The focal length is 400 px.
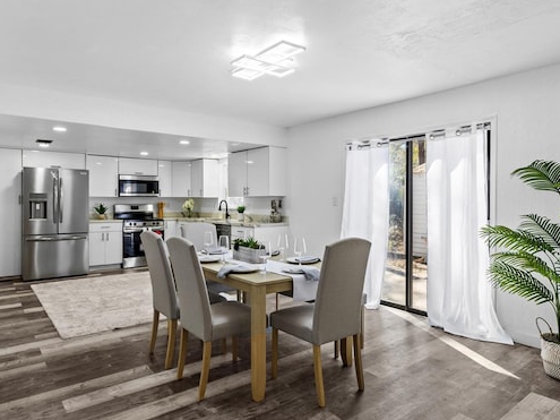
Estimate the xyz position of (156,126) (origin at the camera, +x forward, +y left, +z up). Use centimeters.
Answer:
(478, 146, 99)

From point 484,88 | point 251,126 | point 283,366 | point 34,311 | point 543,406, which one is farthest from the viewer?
point 251,126

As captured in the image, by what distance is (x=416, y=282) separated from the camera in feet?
15.2

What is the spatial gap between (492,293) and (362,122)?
7.97ft

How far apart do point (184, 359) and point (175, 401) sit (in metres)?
0.39

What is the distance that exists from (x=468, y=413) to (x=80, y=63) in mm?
3764

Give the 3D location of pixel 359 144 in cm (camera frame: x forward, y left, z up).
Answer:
(499, -98, 82)

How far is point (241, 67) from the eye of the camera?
10.3ft

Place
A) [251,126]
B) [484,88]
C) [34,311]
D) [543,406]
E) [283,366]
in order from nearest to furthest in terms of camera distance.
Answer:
[543,406] → [283,366] → [484,88] → [34,311] → [251,126]

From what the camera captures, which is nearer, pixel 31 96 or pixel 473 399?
pixel 473 399

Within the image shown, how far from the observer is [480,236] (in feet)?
12.4

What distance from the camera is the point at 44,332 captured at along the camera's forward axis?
3943 millimetres

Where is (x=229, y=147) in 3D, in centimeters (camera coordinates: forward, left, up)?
(616, 78, 95)

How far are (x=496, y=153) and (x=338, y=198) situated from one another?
6.76ft

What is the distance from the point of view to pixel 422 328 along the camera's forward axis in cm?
407

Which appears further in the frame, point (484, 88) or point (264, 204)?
point (264, 204)

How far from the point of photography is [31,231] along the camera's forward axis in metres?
6.35

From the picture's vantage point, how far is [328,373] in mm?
3010

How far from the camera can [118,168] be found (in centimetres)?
761

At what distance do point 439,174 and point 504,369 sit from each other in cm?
191

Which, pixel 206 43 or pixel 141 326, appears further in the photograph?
pixel 141 326

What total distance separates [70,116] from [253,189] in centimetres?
283

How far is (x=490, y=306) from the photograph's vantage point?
3.76m
